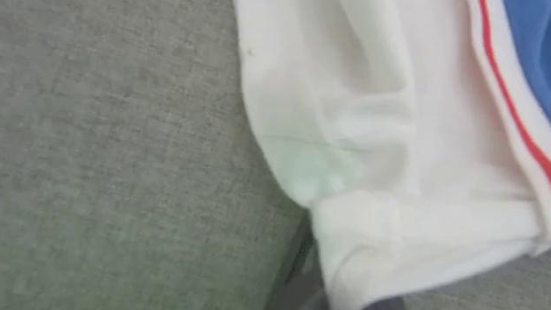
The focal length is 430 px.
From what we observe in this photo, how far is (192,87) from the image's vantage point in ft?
0.36

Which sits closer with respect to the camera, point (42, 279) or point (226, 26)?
point (42, 279)

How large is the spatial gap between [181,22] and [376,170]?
0.205ft

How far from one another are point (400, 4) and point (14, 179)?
106 mm

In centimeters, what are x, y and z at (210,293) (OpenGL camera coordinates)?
(-1.5, -3.3, -10.0)

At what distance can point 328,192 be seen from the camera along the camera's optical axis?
102mm

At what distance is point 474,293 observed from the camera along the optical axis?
111mm

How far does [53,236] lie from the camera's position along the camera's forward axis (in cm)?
9.7

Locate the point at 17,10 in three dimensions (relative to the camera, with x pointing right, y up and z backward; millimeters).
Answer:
(-60, 34, -107)

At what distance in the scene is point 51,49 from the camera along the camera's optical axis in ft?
0.35

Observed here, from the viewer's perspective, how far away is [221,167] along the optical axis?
4.21 inches

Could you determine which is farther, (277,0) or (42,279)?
(277,0)

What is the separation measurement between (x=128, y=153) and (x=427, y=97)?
0.256ft

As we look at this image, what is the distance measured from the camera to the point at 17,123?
0.10m

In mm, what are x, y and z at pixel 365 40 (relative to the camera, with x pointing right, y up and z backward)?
(24, 30, -112)

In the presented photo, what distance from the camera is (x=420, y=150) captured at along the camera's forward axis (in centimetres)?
10.7

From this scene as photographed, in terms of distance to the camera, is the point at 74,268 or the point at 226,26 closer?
the point at 74,268

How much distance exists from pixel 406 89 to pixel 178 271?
72 millimetres

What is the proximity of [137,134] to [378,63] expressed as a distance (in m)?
0.06

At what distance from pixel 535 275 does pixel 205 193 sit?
97 millimetres

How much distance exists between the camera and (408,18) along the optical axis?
0.391ft
